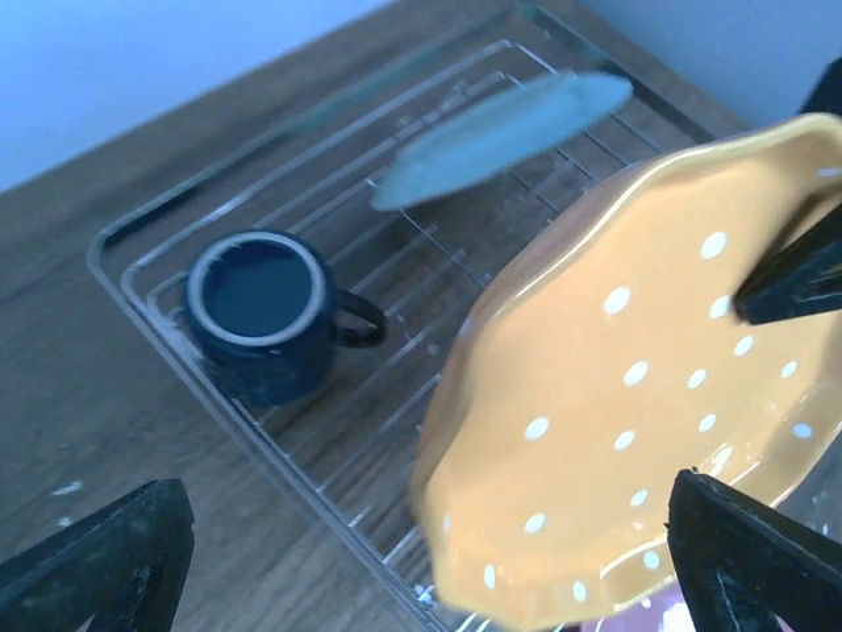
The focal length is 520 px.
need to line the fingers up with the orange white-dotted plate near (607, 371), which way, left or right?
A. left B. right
B
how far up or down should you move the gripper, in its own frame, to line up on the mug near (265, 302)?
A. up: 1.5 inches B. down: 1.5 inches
B
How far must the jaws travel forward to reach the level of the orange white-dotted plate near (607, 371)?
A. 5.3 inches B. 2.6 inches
B
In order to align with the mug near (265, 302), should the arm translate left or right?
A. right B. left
B
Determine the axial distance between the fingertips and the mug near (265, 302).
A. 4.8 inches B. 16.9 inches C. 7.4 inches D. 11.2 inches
C
